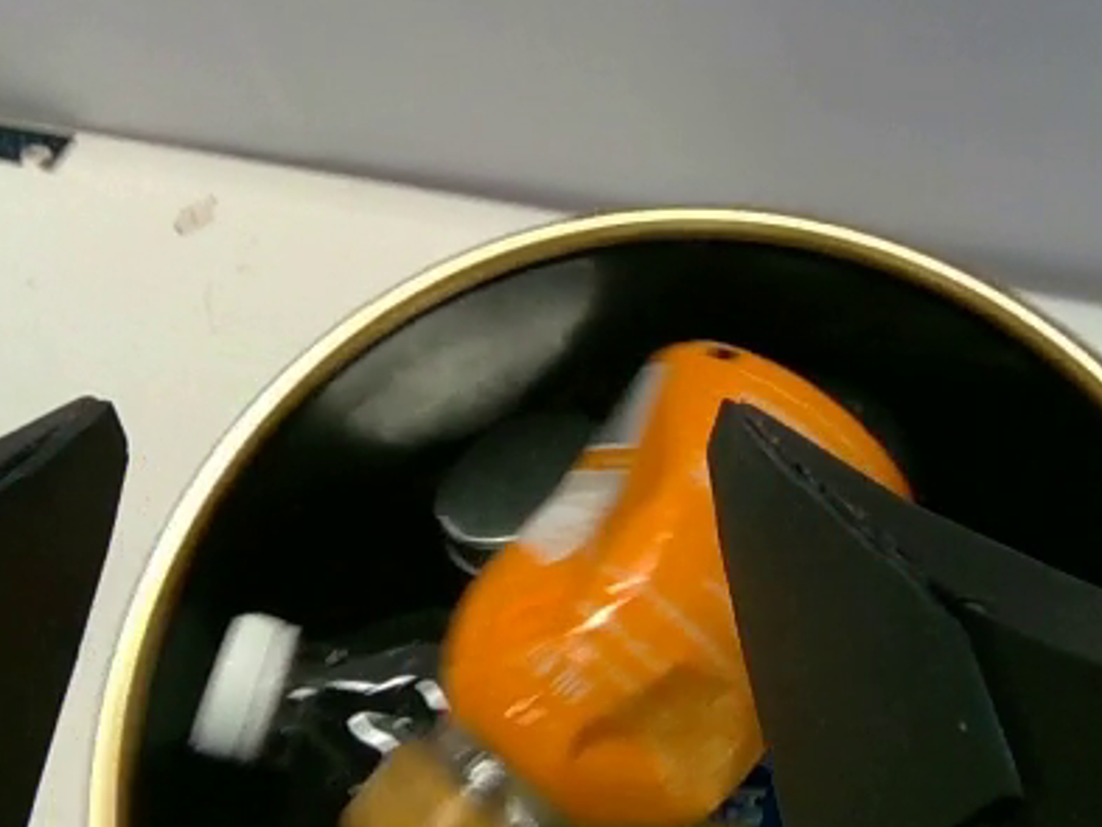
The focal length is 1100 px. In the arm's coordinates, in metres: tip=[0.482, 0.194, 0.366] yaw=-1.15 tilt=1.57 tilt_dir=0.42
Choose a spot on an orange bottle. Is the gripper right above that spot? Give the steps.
Orange bottle: pixel (593, 677)
Going straight down, the gripper lands at: (532, 612)
Offset right in the image: about 0.010 m
Offset up in the image: about -0.012 m
Image right, in the arm's axes = (cos(yaw), sin(yaw)) = (cos(-1.15), sin(-1.15)) = (0.408, -0.913)
Image up, in the arm's axes = (-sin(yaw), cos(yaw)) = (0.913, 0.408)
Move = offset right * image right + offset up * image up = 0.010 * (0.408, -0.913) + (-0.012) * (0.913, 0.408) = (-0.007, -0.014) m
Goal = tip + move = (0.482, 0.194) + (-0.007, -0.014) = (0.475, 0.180) m
Length of the move = sqrt((-0.007)^2 + (-0.014)^2) = 0.016 m
Lined up (within 0.02 m)? 0.016 < 0.02, so yes
